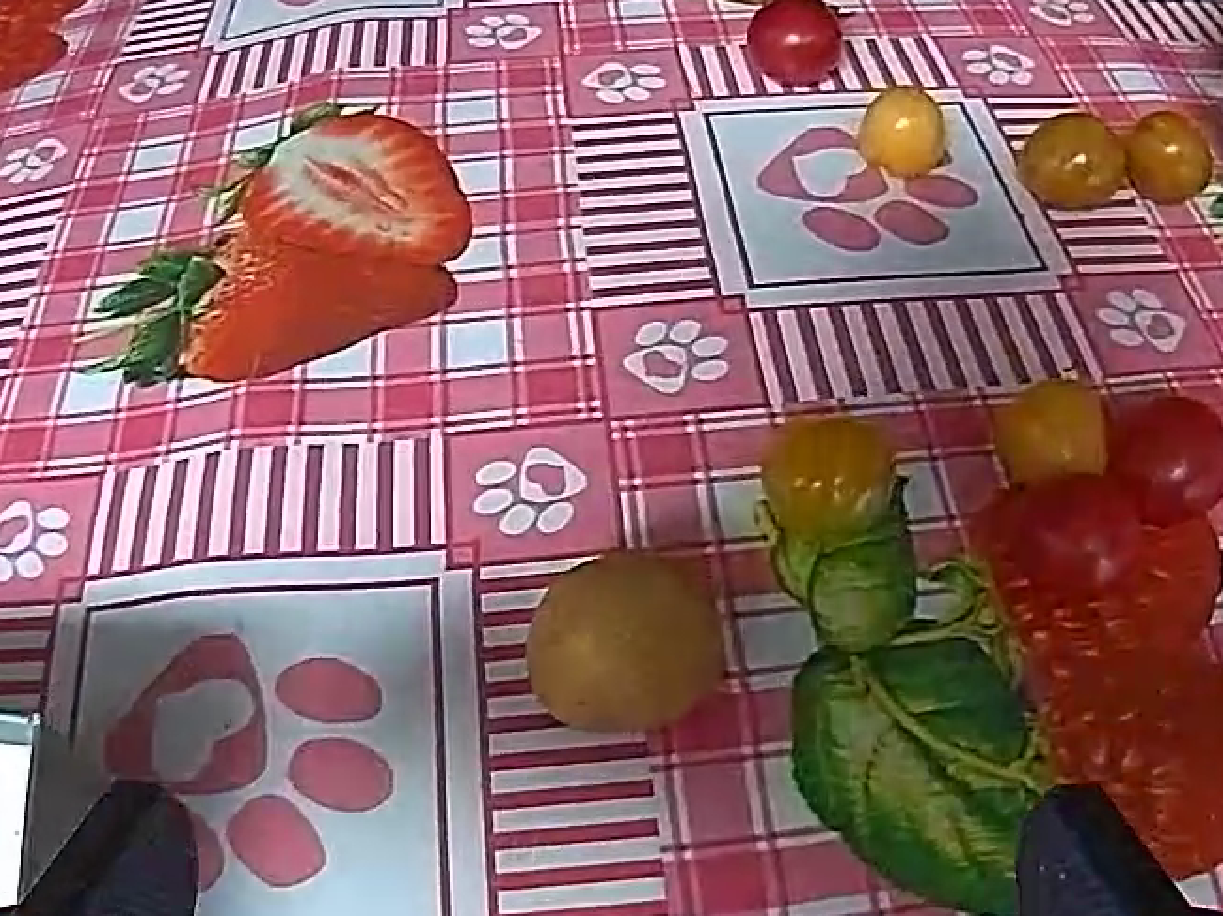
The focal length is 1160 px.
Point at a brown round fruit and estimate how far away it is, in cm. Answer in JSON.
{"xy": [625, 640], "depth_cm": 15.9}
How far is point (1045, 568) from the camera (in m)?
0.176
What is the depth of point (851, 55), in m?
0.279
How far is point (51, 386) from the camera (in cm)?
22.2
